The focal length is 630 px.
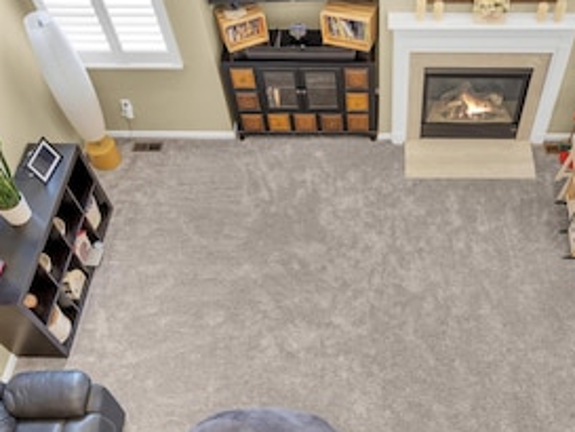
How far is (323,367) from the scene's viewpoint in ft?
13.8

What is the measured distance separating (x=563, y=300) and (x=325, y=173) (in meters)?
2.19

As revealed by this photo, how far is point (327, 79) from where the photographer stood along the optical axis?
17.0ft

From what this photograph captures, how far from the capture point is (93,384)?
381 cm

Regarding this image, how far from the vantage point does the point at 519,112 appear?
16.8ft

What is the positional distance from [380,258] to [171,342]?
1.62 m

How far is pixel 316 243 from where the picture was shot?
4.91 metres

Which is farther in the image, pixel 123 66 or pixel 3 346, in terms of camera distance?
pixel 123 66

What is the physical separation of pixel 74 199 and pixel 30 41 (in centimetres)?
110

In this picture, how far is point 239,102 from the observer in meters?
5.51

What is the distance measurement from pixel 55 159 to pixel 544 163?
12.4 ft

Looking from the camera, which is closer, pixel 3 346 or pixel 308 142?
pixel 3 346

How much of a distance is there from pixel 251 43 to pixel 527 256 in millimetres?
2648

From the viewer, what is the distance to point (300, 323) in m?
4.47

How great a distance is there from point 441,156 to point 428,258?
1.07 m

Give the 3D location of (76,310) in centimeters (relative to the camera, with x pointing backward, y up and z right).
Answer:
(-470, -69, -145)

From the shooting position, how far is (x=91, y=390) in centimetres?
379

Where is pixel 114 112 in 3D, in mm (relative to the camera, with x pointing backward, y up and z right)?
(-5760, 827, -1397)

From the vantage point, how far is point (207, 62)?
5208 millimetres

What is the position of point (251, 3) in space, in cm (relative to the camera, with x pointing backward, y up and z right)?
(-507, 156, -22)

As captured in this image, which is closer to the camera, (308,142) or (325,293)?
(325,293)
